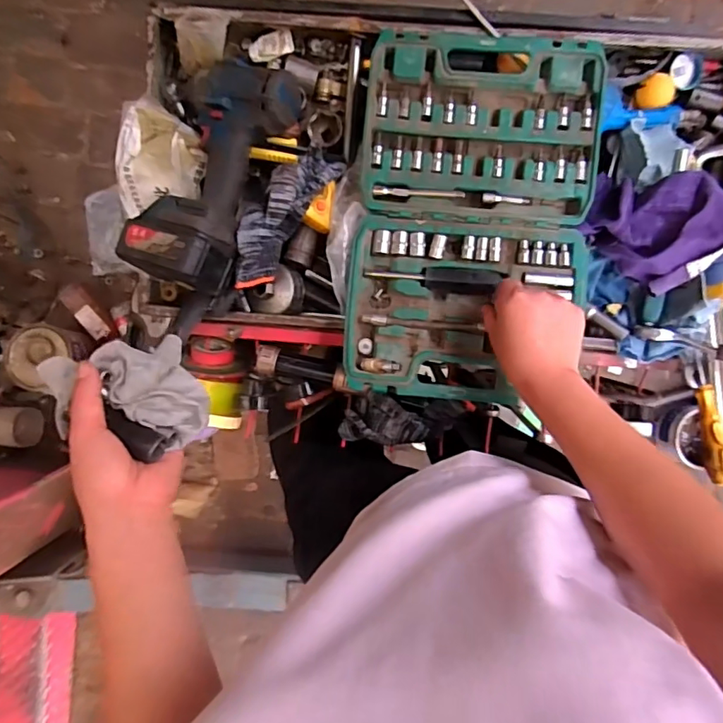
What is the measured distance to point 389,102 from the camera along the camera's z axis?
0.57m

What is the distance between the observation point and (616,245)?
57.5 cm

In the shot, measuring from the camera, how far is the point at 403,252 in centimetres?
57.8

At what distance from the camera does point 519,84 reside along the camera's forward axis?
56.3cm

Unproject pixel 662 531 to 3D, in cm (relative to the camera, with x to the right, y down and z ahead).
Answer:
(20.8, 11.7, 36.1)

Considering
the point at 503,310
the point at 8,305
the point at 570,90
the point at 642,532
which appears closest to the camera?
the point at 642,532

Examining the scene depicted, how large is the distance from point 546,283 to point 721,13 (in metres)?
1.07

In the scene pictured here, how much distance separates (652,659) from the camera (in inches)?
8.16

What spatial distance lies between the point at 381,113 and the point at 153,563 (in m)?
0.49

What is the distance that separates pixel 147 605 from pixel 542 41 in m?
0.63

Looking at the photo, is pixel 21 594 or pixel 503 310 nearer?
pixel 503 310

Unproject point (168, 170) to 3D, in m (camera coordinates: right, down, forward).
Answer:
(-0.206, -0.204, 0.571)

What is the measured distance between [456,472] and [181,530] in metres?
1.12

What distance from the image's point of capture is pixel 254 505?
144.5 cm

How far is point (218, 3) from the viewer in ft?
1.89

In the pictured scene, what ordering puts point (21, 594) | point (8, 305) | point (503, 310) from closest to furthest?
point (503, 310)
point (21, 594)
point (8, 305)

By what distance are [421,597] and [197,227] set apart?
0.41 metres

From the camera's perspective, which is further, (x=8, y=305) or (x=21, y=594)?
(x=8, y=305)

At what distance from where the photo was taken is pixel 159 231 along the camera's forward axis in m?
0.55

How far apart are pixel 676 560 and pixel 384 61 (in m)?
0.54

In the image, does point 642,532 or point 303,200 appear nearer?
point 642,532

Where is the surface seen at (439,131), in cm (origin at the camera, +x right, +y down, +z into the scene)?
(8.3, -24.7, 57.1)

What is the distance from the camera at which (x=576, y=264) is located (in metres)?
0.55
